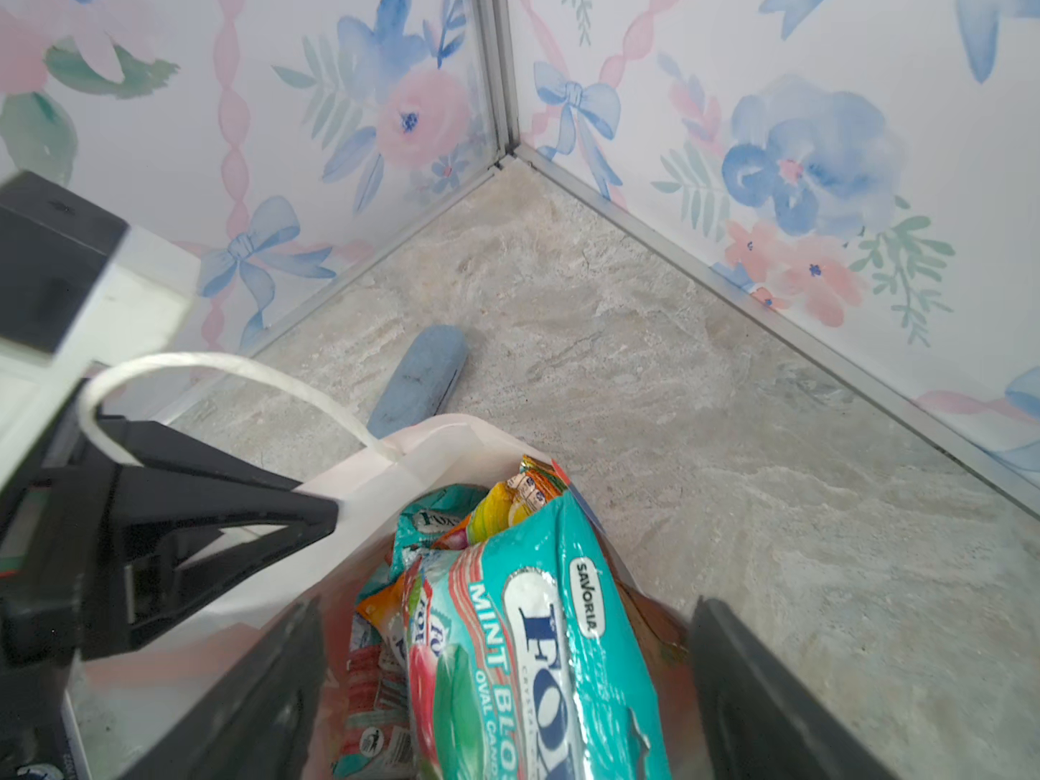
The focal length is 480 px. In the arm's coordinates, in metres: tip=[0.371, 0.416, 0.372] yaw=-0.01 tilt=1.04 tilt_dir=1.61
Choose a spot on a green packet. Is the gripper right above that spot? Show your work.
Green packet: pixel (533, 694)
Spot straight below the gripper: (529, 650)
Gap right in the picture ≈ 0.001 m
Gap up in the picture ≈ -0.012 m
Picture right, in the arm's axes = (cos(yaw), sin(yaw)) = (cos(-0.01), sin(-0.01)) = (1.000, -0.010)
Picture up, in the arm's axes = (-sin(yaw), cos(yaw)) = (0.010, 1.000)
Move = gap right × picture right + gap up × picture up = 0.001 × (1.000, -0.010) + (-0.012) × (0.010, 1.000) = (0.001, -0.012) m
New position = tip + move = (0.371, 0.416) + (0.001, -0.012) = (0.372, 0.404) m
Distance to move = √(0.001² + (-0.012)²) = 0.012 m
Lined up (within 0.02 m)? 0.012 < 0.02, so yes
